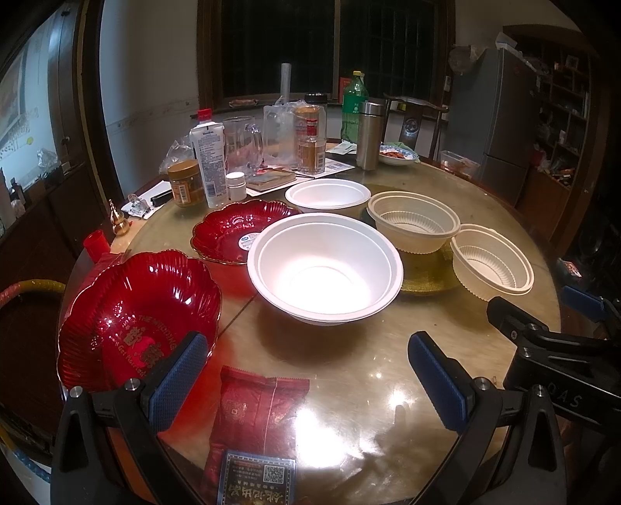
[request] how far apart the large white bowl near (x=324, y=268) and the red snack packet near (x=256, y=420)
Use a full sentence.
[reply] From the large white bowl near (x=324, y=268) to the red snack packet near (x=256, y=420) it is 177 mm.
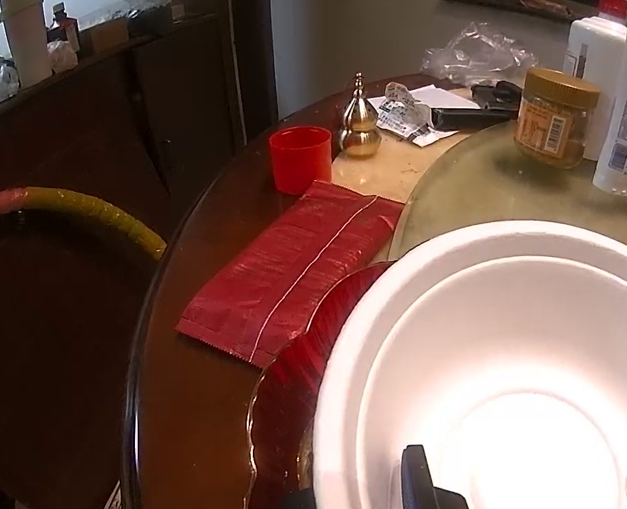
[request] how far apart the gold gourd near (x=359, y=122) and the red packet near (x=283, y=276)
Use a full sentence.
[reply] From the gold gourd near (x=359, y=122) to the red packet near (x=283, y=276) it is 206 mm.
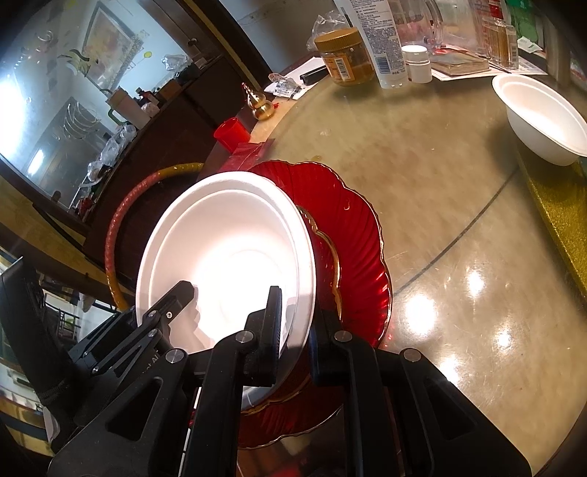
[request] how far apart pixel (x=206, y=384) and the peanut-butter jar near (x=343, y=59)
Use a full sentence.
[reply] From pixel (x=206, y=384) to the peanut-butter jar near (x=343, y=59) it is 339 mm.
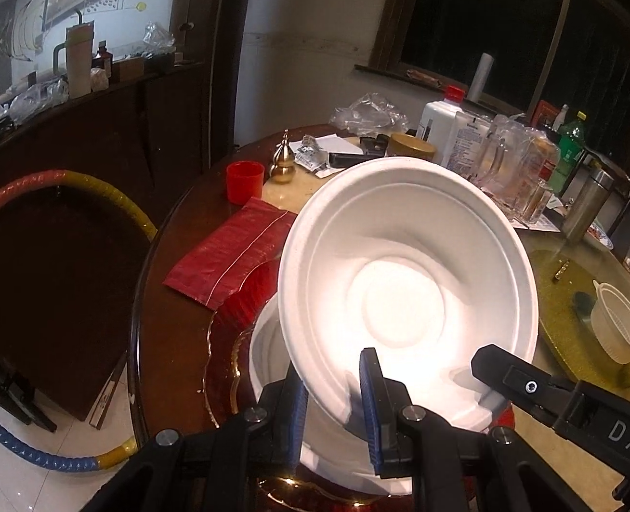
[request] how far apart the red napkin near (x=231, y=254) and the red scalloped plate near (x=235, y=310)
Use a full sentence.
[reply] From the red napkin near (x=231, y=254) to the red scalloped plate near (x=235, y=310) it is 127 mm.
